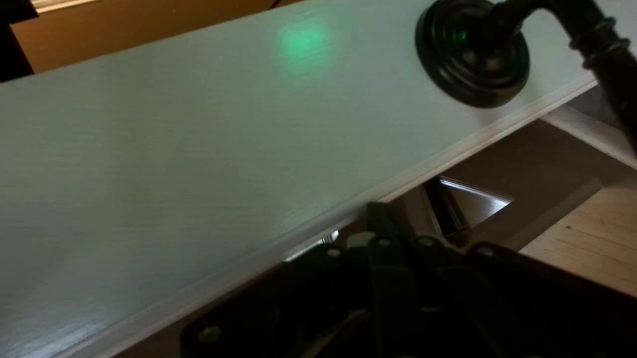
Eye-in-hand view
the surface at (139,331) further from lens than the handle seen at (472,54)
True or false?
False.
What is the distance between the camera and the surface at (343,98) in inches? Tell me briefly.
The depth of the surface at (343,98) is 7.5 inches.
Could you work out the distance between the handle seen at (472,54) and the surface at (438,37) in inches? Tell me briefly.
Straight-line distance, the handle seen at (472,54) to the surface at (438,37): 0.8 inches.
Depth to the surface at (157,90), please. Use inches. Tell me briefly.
The surface at (157,90) appears at a camera distance of 6.7 inches.
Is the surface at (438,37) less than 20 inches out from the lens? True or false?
True.
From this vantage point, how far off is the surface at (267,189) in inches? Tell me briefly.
The surface at (267,189) sits 6.4 inches from the camera.
